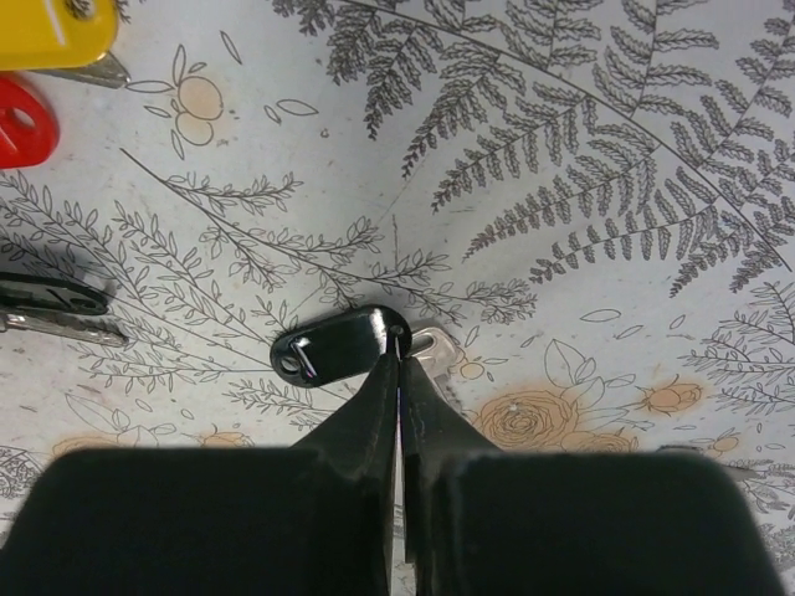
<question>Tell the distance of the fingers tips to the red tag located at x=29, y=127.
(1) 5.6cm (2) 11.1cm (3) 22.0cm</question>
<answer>2</answer>
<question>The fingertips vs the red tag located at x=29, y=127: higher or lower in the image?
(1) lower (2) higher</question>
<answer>1</answer>
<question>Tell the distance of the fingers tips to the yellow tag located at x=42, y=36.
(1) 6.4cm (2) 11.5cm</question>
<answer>2</answer>
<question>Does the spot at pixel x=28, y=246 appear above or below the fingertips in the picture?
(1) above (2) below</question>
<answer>1</answer>
